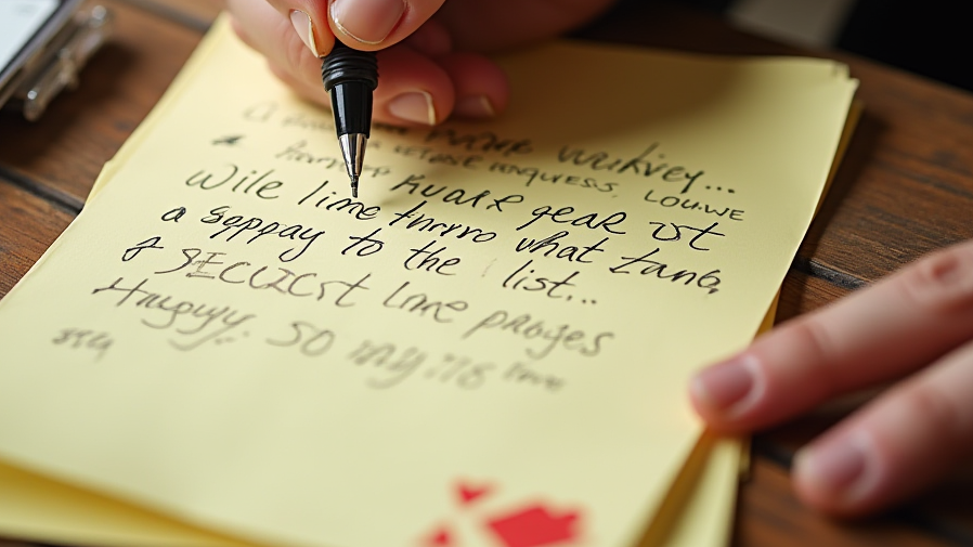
- What's the distance from my viewpoint to the metal clip?
- 38.8 cm
- Ignore everything else; how wide is the metal clip?
- 0.7 cm
